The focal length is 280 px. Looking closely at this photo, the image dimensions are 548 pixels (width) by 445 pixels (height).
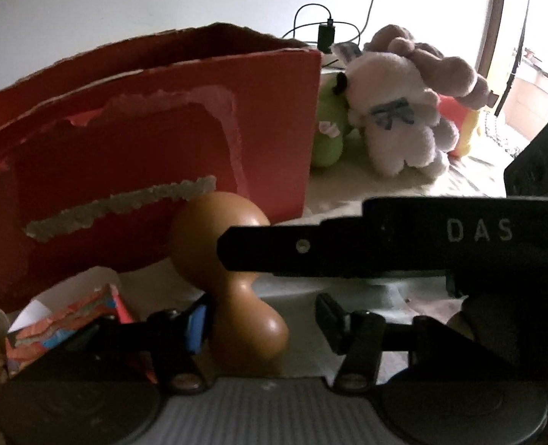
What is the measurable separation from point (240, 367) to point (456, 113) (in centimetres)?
30.6

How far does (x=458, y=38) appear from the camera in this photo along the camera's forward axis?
798mm

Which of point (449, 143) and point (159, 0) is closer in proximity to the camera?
point (449, 143)

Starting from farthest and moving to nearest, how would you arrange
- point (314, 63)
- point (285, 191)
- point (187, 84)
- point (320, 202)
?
point (320, 202)
point (285, 191)
point (314, 63)
point (187, 84)

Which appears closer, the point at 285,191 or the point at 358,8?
the point at 285,191

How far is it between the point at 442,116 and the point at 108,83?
280mm

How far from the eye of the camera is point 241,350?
0.11 m

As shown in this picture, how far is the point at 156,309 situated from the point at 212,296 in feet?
0.17

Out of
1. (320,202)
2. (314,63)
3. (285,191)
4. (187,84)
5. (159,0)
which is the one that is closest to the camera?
(187,84)

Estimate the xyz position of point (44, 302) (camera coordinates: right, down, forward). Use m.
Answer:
(-0.139, 0.047, 0.124)

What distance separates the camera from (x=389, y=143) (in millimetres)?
231

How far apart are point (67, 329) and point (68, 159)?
0.08m

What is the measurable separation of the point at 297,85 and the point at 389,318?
0.15 meters

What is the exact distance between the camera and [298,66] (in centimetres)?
13.1

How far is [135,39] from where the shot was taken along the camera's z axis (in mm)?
213

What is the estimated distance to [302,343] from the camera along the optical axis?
0.15m

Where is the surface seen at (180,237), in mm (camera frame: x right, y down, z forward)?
(-45, 7, 131)

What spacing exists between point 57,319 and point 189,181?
106mm

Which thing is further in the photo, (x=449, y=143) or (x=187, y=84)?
(x=449, y=143)

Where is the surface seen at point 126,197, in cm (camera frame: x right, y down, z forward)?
(-7.9, -1.4, 13.6)

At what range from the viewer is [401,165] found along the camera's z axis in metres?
0.24

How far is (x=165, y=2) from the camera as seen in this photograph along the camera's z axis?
437 mm

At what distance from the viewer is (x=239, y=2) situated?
0.50 meters
